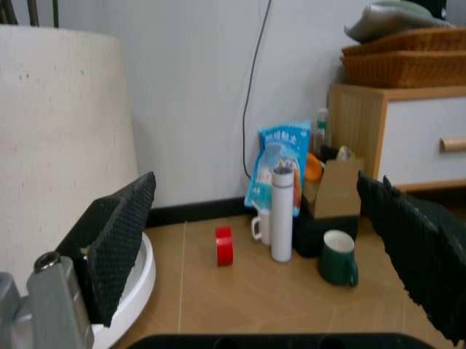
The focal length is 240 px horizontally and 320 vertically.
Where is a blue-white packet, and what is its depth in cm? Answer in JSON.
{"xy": [284, 142], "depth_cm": 83.3}
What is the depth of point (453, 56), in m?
0.625
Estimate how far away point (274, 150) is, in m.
0.834
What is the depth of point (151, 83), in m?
0.838
